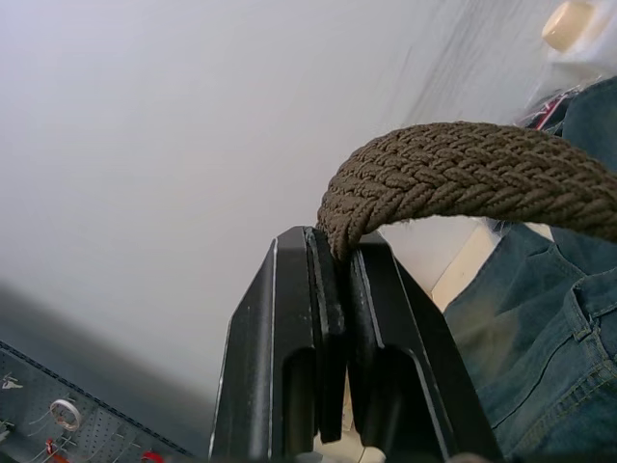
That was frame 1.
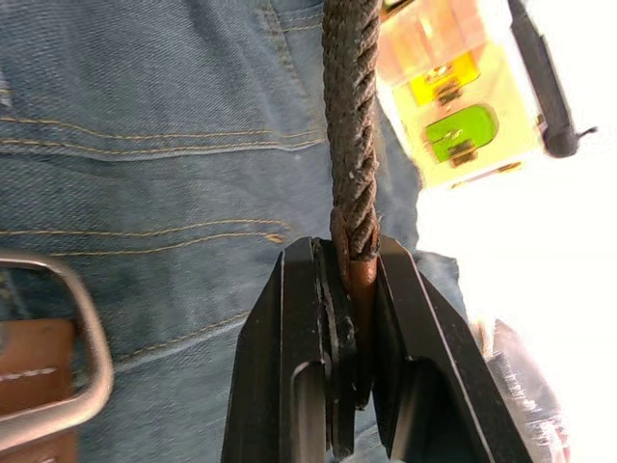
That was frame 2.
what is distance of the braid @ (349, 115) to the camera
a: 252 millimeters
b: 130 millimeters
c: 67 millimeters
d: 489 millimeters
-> c
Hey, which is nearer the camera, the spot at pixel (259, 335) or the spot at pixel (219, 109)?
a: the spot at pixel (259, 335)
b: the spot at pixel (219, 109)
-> a
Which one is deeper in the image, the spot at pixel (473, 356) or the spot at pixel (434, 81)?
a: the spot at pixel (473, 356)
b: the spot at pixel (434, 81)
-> b
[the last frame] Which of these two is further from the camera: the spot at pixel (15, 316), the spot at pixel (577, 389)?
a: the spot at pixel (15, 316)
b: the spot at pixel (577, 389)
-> b
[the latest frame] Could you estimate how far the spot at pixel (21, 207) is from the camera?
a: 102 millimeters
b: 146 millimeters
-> a
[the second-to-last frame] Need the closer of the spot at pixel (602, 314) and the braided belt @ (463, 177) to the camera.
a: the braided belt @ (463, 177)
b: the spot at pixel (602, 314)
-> a
